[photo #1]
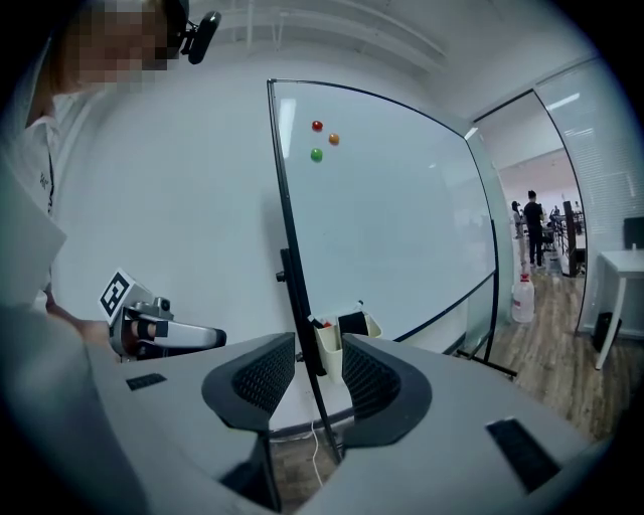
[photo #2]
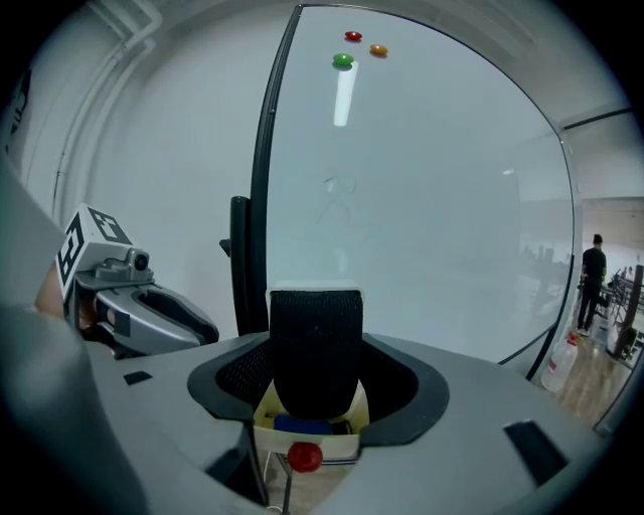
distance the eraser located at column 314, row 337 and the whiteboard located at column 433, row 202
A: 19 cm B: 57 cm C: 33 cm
A
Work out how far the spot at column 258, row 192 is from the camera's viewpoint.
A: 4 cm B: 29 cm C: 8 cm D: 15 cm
D
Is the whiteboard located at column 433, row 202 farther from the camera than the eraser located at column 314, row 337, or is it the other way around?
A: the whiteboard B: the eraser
A
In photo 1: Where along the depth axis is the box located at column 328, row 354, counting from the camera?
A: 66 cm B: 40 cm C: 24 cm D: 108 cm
C
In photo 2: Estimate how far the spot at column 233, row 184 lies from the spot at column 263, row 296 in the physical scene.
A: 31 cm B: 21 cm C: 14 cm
C
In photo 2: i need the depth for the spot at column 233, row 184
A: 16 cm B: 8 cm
A
